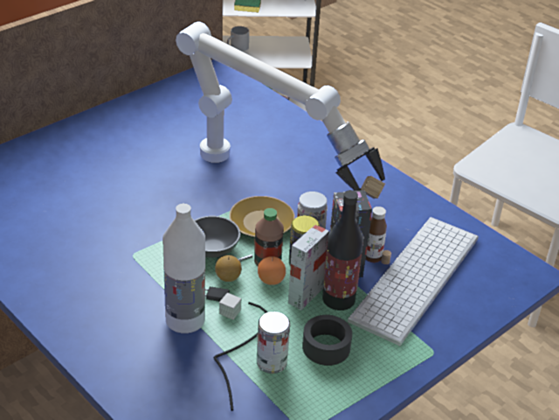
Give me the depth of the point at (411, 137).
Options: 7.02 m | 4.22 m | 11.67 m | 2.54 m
4.22 m
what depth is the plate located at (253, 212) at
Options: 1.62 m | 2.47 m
2.47 m
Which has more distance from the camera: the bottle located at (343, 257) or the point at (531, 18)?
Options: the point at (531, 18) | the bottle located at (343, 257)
the point at (531, 18)
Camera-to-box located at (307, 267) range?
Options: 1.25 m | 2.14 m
2.14 m
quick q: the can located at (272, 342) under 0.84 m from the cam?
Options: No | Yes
No
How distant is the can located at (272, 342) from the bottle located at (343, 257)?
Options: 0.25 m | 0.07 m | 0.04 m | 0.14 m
0.25 m
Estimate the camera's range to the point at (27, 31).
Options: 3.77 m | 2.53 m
2.53 m
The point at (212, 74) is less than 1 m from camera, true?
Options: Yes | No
No
